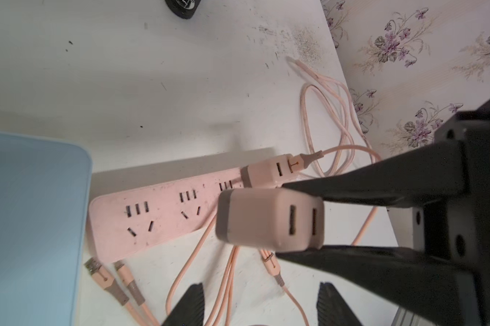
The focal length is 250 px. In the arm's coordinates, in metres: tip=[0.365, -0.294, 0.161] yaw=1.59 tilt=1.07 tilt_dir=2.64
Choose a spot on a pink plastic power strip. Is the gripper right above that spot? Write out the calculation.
Pink plastic power strip: at (143, 222)
Where the gripper would land: (138, 282)
Error right in the picture ≈ -0.011 m (measured in the arm's xy plane; from this camera angle, the point appears right of the landing spot)
Error up in the picture ≈ 0.039 m
Picture right, in the arm's axes = (cos(yaw), sin(yaw)) = (cos(1.59), sin(1.59)) = (-0.019, 1.000)
Picture up, in the arm's axes = (-sin(yaw), cos(yaw)) = (-1.000, -0.019)
Move = error right × picture right + error up × picture up = -0.011 × (-0.019, 1.000) + 0.039 × (-1.000, -0.019) = (-0.039, -0.012) m
Goal = tip + move = (0.365, -0.294) + (-0.039, -0.012) = (0.326, -0.306) m
Length of the move = √((-0.039)² + (-0.012)²) = 0.041 m
Lined up (within 0.02 m)? 0.041 ≥ 0.02, so no
